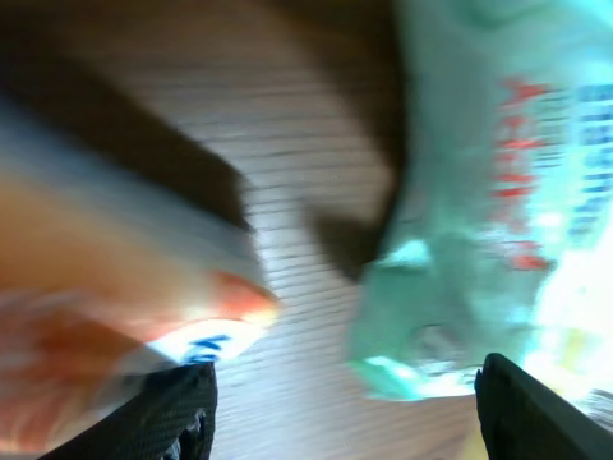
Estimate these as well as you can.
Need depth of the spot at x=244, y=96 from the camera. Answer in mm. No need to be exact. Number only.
84
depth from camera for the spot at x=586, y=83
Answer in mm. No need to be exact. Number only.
68
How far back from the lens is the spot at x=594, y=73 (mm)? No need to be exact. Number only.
68
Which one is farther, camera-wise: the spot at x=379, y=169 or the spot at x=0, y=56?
spot at x=379, y=169
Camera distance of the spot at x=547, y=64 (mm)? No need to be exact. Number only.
68
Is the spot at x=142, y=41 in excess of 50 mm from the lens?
Yes.
